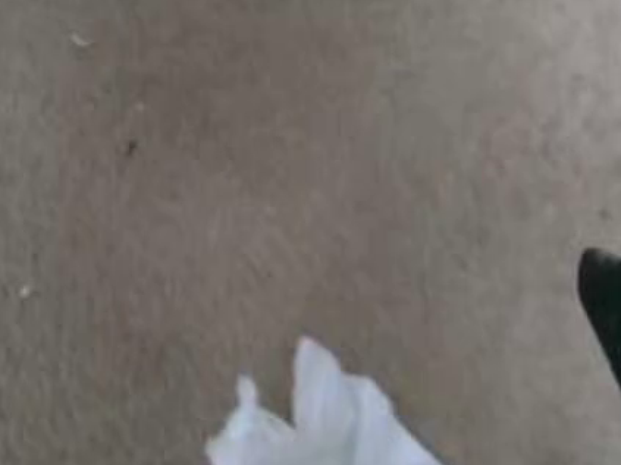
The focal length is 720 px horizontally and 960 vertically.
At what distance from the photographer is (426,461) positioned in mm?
194

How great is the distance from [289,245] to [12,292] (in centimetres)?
8.2

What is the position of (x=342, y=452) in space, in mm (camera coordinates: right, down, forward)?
(8, 43, 188)

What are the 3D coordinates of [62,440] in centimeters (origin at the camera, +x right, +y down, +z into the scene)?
(-6.9, 4.4, 19.2)

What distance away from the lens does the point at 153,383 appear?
0.199 meters

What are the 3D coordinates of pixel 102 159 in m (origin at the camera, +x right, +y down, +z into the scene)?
(-0.063, -0.017, 0.213)

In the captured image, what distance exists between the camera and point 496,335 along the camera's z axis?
20.8 centimetres

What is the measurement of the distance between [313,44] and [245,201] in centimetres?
4.4

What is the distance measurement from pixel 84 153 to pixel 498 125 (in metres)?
0.123

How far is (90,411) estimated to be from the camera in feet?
0.641

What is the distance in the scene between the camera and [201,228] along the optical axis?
8.23 inches

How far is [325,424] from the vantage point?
0.191 metres

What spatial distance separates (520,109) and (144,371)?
4.90 inches

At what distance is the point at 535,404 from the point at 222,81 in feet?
0.369

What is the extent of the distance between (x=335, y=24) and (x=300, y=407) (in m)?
0.090

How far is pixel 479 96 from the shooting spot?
22.5 centimetres

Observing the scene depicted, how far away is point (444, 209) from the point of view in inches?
8.48

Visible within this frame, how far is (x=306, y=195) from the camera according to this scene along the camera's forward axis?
0.214 m
